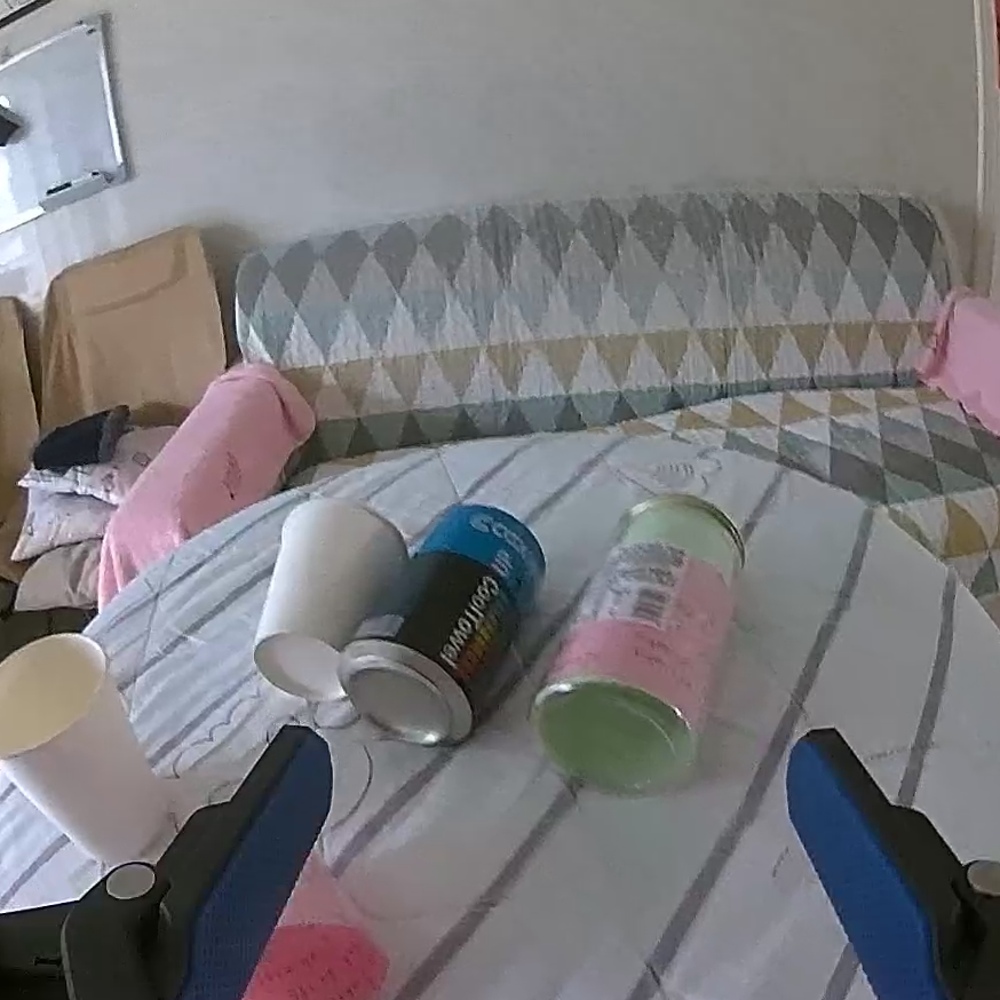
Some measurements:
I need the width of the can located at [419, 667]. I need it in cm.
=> Around 5.8 centimetres, I'd say.
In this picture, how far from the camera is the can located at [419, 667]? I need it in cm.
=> I'd say 27.2 centimetres.
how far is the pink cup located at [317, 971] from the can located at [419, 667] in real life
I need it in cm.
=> ~12.5 centimetres
